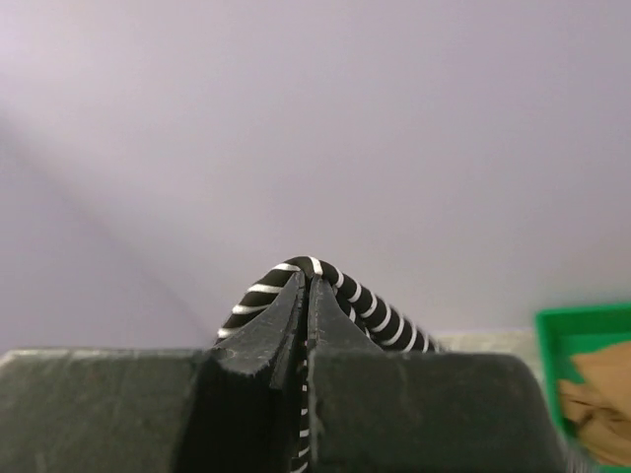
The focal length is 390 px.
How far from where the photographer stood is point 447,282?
0.675m

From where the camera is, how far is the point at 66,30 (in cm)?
53.6

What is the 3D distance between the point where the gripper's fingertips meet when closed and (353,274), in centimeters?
58.6

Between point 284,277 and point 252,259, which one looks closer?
point 284,277

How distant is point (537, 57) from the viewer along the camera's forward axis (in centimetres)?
41.1

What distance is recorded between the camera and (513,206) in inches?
21.28

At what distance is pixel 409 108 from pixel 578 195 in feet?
0.824

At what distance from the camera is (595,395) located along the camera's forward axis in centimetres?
53.9

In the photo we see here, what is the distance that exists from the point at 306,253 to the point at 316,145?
0.236 metres

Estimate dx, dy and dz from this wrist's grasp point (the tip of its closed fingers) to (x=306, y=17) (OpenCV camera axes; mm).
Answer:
(-15, -269, 294)

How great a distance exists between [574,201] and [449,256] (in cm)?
19.6

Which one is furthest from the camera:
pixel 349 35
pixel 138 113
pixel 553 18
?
pixel 138 113

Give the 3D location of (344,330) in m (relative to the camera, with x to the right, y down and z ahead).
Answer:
(0.005, 0.022, 0.089)

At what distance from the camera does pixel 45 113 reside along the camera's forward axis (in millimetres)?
657

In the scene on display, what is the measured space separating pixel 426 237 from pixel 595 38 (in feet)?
1.080

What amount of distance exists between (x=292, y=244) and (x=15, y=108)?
0.536 m

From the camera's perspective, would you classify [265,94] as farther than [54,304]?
No

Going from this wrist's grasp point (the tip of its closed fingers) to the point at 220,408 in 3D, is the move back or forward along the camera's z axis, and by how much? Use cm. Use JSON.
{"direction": "back", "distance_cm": 11.0}

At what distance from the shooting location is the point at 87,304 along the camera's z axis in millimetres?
822

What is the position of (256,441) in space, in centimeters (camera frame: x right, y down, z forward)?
(-1.0, 3.1, 5.7)

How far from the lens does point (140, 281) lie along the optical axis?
94.0 cm

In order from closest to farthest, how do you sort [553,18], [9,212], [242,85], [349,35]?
[553,18] < [349,35] < [242,85] < [9,212]

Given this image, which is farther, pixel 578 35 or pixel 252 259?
pixel 252 259

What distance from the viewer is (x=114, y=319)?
86.7 cm

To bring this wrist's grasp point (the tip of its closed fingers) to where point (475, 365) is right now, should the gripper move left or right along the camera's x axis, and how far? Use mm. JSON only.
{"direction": "right", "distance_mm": 18}

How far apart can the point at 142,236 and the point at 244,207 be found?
30.5cm

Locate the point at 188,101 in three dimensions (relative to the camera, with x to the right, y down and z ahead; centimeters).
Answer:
(-19.8, -19.5, 56.6)
